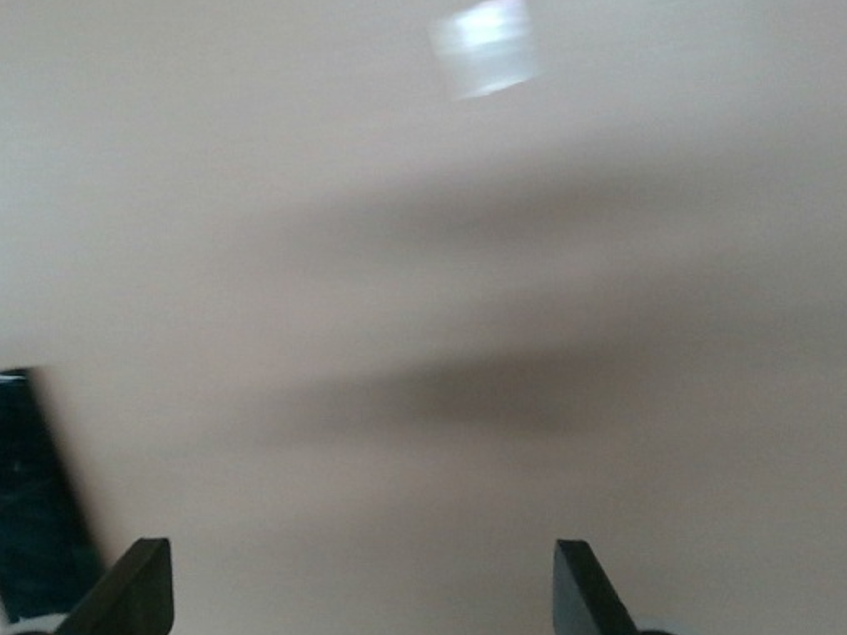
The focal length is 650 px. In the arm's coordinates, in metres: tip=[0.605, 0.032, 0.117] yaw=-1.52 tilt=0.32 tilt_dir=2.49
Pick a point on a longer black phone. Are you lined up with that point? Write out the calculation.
Longer black phone: pixel (12, 488)
Going straight down, the gripper lands at: (440, 358)
Offset right in the image ≈ -0.228 m
Offset up in the image ≈ -0.084 m
Image right, in the arm's axes = (cos(yaw), sin(yaw)) = (cos(-1.52), sin(-1.52)) = (0.051, -0.999)
Image up, in the arm's axes = (-sin(yaw), cos(yaw)) = (0.999, 0.051)
Move = offset right × image right + offset up × image up = -0.228 × (0.051, -0.999) + (-0.084) × (0.999, 0.051) = (-0.096, 0.223) m
Target = tip + move = (0.605, 0.032) + (-0.096, 0.223) = (0.509, 0.255) m
Length of the move = √((-0.096)² + 0.223²) = 0.243 m
Lined up (within 0.02 m)? 0.243 ≥ 0.02, so no
